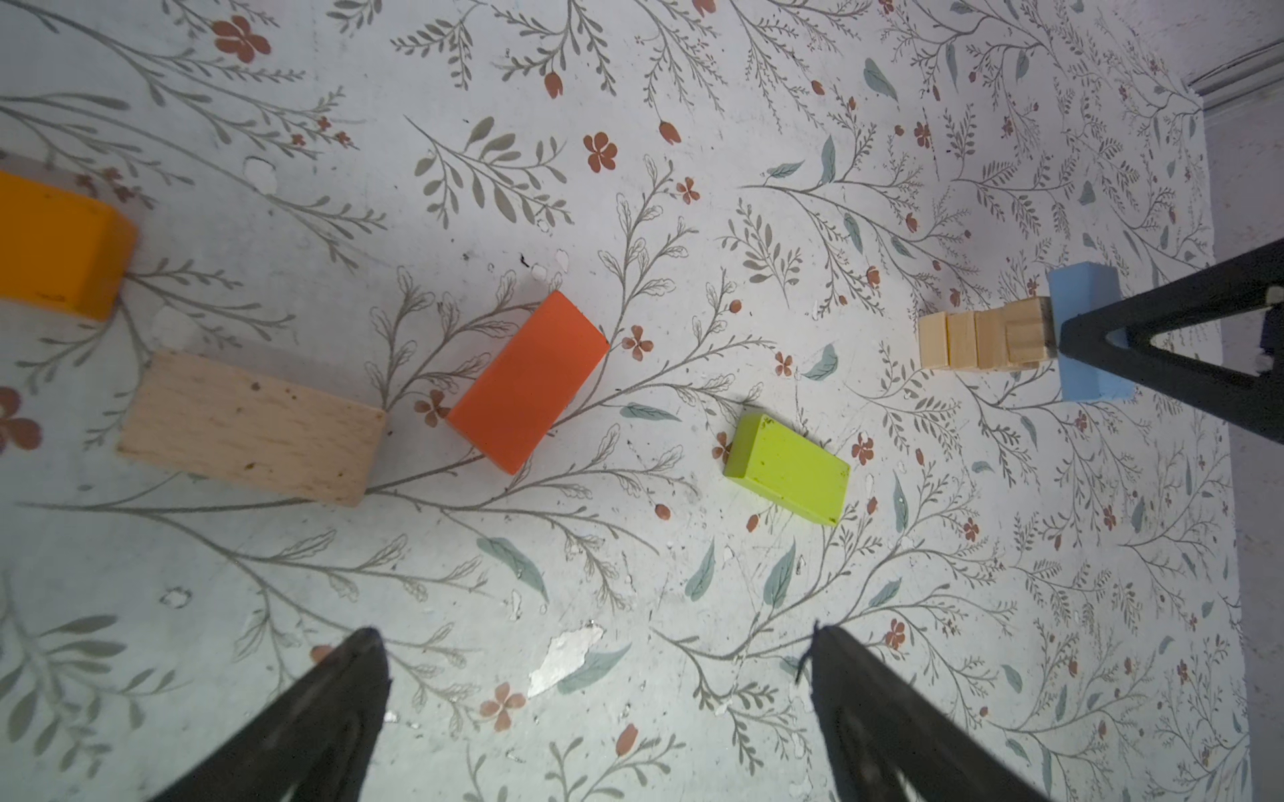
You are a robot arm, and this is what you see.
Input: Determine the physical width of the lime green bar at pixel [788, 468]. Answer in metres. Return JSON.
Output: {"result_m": 0.03}
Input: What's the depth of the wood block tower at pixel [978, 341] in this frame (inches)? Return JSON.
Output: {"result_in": 10}
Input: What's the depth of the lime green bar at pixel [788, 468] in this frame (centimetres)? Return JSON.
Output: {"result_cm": 21}
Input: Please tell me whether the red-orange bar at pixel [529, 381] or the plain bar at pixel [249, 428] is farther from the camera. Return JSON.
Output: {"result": "red-orange bar"}
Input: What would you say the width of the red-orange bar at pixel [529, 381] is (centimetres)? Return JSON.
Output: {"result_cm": 3}
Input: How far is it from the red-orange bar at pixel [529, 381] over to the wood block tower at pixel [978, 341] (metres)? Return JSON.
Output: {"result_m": 0.25}
